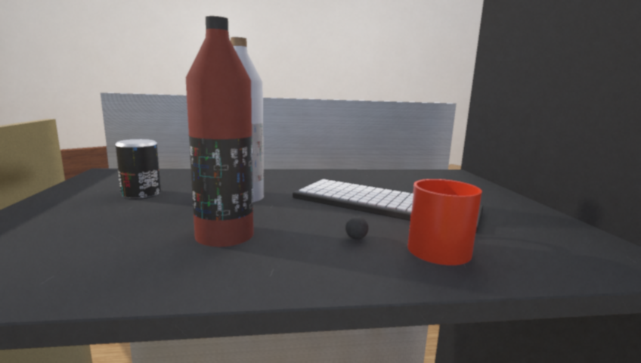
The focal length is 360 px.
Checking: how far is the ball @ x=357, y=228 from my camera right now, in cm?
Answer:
53.5
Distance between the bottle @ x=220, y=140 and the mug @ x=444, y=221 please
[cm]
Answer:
31.4
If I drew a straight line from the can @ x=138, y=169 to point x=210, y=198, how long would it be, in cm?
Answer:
28.3
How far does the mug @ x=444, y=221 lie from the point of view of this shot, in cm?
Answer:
46.8
